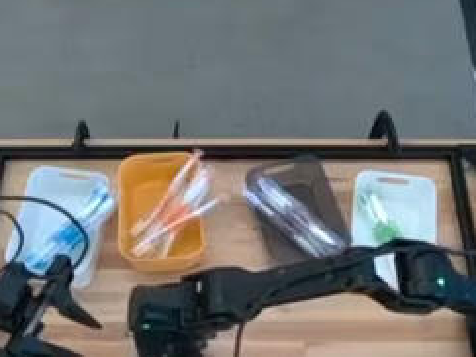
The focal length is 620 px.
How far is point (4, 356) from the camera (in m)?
0.740
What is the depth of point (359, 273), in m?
0.737
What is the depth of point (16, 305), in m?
0.781
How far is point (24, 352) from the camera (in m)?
0.761
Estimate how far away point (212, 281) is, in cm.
82.5
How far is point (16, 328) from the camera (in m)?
0.783
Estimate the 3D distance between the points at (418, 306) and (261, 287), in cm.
19.3
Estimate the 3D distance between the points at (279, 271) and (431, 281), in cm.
18.4
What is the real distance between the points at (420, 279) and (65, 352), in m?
0.440
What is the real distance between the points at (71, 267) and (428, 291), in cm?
46.0
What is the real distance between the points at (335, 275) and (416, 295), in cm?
10.0
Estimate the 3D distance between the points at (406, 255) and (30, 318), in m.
0.479
